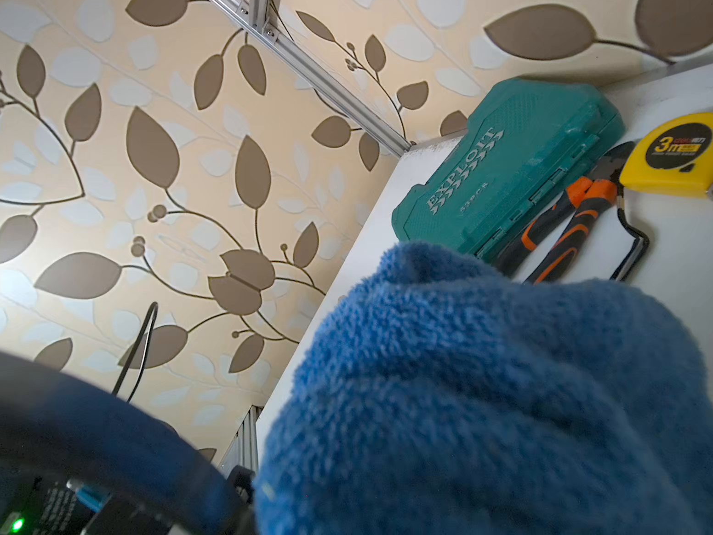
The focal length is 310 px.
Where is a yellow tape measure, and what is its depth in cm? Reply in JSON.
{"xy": [686, 160], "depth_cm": 21.8}
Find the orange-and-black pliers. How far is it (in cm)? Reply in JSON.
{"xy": [591, 194], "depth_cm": 27.1}
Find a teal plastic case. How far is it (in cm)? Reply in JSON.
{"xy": [542, 129], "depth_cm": 30.6}
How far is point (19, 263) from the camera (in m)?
0.639
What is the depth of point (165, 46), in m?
0.649
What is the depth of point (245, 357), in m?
0.802
